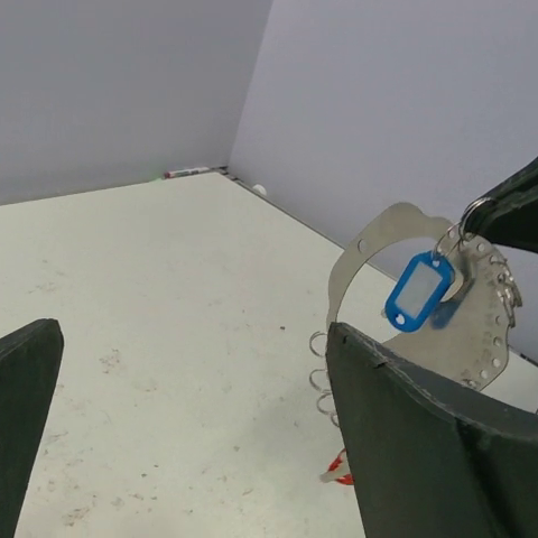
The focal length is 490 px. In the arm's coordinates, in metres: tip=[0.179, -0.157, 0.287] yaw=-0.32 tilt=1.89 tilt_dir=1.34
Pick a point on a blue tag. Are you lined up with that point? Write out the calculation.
Blue tag: pixel (424, 280)
Where the gripper would land if it went straight down: below the image
Gap right in the image ≈ 0.111 m
Gap up in the image ≈ 0.078 m
Image right, in the arm's axes = (cos(yaw), sin(yaw)) = (cos(-0.32), sin(-0.32)) = (0.949, -0.315)
Image up, in the arm's axes = (-sin(yaw), cos(yaw)) = (0.315, 0.949)
Move = gap right × image right + gap up × image up = 0.111 × (0.949, -0.315) + 0.078 × (0.315, 0.949) = (0.130, 0.039) m
New position = tip + move = (0.179, -0.157) + (0.130, 0.039) = (0.309, -0.118) m
Distance to move = √(0.130² + 0.039²) = 0.136 m
Lined up (within 0.02 m)? 0.136 ≥ 0.02, so no
